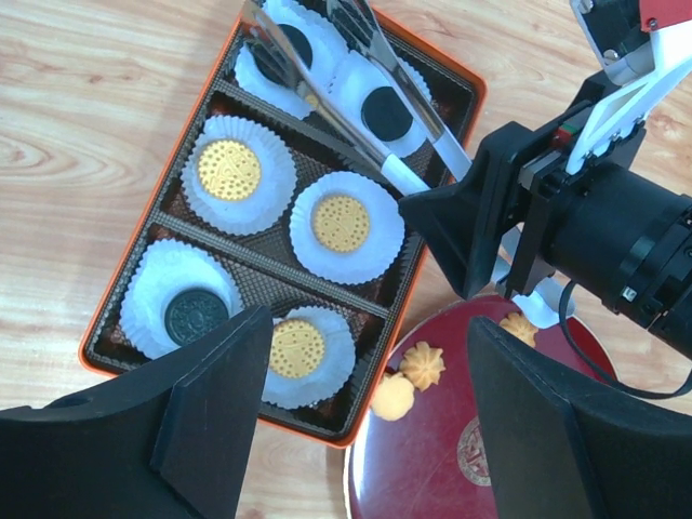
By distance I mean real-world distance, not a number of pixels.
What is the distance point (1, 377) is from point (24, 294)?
59mm

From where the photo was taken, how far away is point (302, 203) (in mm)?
381

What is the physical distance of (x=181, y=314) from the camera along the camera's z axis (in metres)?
0.353

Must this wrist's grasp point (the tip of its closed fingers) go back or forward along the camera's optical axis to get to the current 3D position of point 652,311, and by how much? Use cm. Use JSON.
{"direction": "forward", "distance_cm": 3.9}

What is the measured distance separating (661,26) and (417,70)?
0.264m

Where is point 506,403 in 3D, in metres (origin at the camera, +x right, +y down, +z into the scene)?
(0.037, 0.033, 0.104)

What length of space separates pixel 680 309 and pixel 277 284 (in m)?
0.276

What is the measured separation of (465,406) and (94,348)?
0.311m

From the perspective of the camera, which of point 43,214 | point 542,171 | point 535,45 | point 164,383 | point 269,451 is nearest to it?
point 164,383

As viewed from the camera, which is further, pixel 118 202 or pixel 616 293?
pixel 118 202

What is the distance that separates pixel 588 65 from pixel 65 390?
57.3cm

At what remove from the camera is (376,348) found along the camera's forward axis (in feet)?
1.202

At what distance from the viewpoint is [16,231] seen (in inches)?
13.37

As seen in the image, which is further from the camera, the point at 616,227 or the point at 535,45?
the point at 535,45

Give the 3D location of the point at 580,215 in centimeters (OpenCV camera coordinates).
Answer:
(10.3, -1.9, 20.0)

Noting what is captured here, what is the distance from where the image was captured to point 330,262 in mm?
389

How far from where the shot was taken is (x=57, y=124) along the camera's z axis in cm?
34.9

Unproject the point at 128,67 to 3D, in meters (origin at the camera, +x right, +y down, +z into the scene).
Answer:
(-0.166, -0.146, 0.363)

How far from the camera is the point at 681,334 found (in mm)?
180

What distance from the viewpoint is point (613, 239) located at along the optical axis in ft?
0.627

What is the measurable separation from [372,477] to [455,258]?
23.5cm

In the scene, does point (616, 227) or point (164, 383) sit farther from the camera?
point (616, 227)

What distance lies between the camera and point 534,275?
0.230 metres

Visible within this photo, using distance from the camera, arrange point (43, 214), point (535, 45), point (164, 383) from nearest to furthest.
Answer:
point (164, 383) < point (43, 214) < point (535, 45)

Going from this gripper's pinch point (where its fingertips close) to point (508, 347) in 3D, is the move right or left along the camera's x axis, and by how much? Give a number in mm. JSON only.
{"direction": "right", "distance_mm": 32}

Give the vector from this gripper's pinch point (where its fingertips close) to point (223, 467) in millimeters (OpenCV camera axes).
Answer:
(-35, 27, -43)

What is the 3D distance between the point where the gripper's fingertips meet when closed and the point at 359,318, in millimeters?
243
